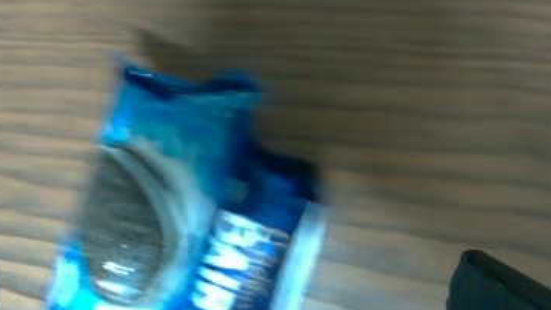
Question: How far ahead, along the approach direction, is the bright blue plastic biscuit wrapper located at (190, 250) from the gripper fingers? In cm, please.
Answer: Approx. 4.5 centimeters.

Question: What lateral offset separates the bright blue plastic biscuit wrapper located at (190, 250) from the gripper's fingertips? In cm, please.
Answer: I'd say 0.7 centimeters to the left.

